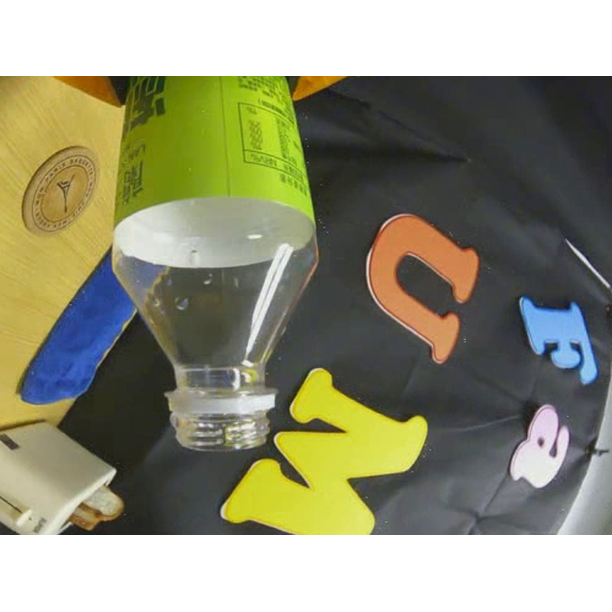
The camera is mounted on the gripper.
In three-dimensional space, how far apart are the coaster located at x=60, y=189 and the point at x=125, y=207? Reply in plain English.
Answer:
About 25.9 cm.
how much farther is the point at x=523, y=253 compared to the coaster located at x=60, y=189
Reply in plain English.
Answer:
Close to 63.4 cm.
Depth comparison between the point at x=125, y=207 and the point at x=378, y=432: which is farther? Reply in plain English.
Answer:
The point at x=378, y=432, it's more distant.
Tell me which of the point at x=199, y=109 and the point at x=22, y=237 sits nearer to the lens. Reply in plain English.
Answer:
The point at x=199, y=109 is the nearer one.
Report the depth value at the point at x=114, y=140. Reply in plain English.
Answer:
It's about 30.9 cm away.
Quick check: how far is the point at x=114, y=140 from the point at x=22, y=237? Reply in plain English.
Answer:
Just about 13.9 cm.
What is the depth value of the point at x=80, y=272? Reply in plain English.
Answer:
I'd estimate 39.8 cm.
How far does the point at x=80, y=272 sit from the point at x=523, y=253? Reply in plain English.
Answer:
It's about 98.5 cm.
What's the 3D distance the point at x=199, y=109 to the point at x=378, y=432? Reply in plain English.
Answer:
It comes to 71.0 cm.
